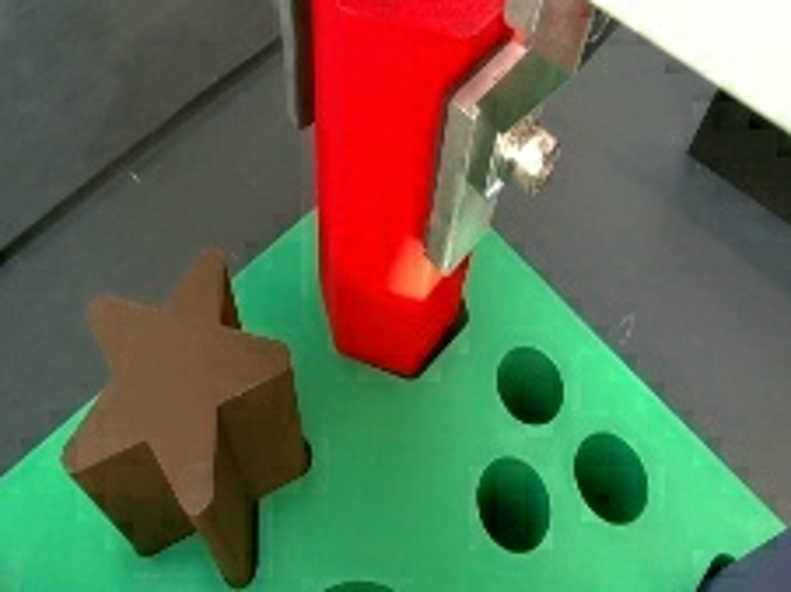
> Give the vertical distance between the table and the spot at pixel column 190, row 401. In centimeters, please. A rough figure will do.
Approx. 10 cm
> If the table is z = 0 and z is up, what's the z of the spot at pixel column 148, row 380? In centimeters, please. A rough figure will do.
Approx. 10 cm
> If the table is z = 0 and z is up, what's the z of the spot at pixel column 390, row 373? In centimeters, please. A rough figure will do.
Approx. 5 cm
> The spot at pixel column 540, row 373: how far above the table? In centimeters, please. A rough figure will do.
Approx. 4 cm
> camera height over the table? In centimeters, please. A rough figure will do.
Approx. 22 cm
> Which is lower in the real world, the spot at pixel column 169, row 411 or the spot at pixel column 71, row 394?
The spot at pixel column 71, row 394
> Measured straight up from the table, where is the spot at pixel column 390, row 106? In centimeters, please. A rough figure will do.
Approx. 13 cm
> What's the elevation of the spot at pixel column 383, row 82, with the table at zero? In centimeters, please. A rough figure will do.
Approx. 14 cm
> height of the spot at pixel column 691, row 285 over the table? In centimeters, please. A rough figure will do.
Approx. 0 cm
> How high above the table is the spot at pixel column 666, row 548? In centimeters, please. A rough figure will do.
Approx. 5 cm
